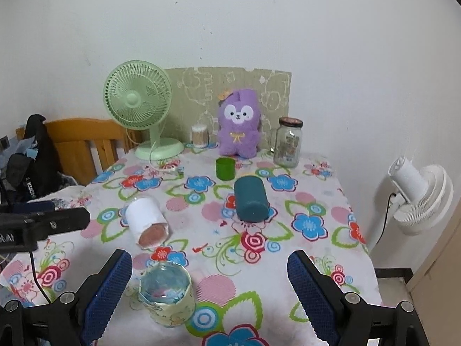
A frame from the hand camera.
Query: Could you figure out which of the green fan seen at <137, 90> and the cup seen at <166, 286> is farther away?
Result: The green fan
